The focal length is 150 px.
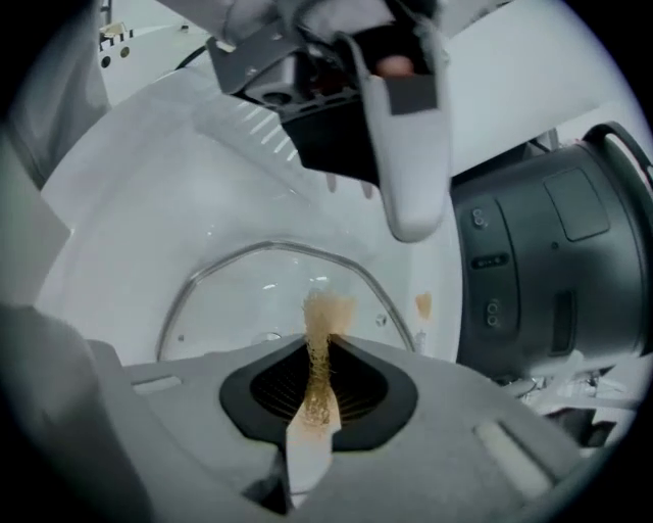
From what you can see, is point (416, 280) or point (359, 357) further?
point (416, 280)

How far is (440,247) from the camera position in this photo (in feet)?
0.714

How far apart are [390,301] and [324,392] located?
4.93 inches

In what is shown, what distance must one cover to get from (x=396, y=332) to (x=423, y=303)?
62mm

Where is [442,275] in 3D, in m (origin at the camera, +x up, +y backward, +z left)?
(-0.026, -0.205, -0.185)

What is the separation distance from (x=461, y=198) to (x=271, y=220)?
1.590 ft

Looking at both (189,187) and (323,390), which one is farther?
(189,187)

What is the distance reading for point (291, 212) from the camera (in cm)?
19.4

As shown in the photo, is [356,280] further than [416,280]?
Yes

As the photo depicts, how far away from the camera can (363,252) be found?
0.238 meters

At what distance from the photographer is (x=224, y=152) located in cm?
15.7

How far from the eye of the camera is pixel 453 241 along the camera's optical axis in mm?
218

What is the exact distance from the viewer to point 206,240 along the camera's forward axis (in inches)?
7.25

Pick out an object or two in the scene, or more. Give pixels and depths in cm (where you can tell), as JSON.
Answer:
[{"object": "sink", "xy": [122, 225]}, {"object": "dark cooker", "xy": [551, 255]}, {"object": "lid", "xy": [256, 297], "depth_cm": 23.2}]

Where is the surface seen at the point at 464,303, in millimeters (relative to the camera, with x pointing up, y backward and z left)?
(-104, -271, -323)

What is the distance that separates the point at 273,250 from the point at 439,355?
290 mm

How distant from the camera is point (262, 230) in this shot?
21.7 centimetres

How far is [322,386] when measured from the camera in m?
0.095
